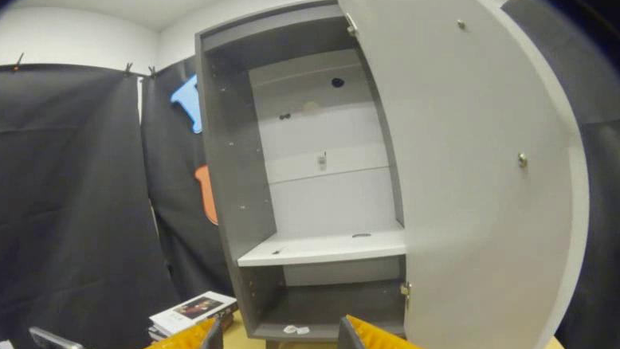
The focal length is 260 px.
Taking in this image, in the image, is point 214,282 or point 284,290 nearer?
point 284,290

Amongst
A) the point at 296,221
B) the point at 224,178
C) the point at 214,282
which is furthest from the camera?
the point at 214,282

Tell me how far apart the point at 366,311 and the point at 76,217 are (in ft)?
3.204

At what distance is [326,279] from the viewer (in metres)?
0.643

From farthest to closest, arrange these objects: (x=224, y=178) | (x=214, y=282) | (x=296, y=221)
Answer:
(x=214, y=282)
(x=296, y=221)
(x=224, y=178)

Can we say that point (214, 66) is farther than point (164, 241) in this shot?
No

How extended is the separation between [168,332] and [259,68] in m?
0.888

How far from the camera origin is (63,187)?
582 millimetres

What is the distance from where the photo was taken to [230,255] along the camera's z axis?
1.421 ft

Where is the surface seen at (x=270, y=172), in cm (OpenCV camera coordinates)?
(-10.4, -0.7, 67.5)

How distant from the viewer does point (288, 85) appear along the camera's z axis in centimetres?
68.7

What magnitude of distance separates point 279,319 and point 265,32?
2.432ft

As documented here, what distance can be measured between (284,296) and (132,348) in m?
0.712

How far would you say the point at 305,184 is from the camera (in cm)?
65.7

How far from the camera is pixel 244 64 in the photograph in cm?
65.2

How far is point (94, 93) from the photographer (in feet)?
2.410

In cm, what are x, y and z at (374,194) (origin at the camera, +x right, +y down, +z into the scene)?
(16.1, 5.3, 62.5)

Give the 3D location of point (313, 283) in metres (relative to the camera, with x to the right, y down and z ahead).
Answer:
(0.016, 0.338, 0.647)

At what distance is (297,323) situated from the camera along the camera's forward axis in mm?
460

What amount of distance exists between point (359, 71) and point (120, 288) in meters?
1.144

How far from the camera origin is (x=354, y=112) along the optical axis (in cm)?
65.0

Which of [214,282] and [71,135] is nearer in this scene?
[71,135]

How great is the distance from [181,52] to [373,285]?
1.479 meters
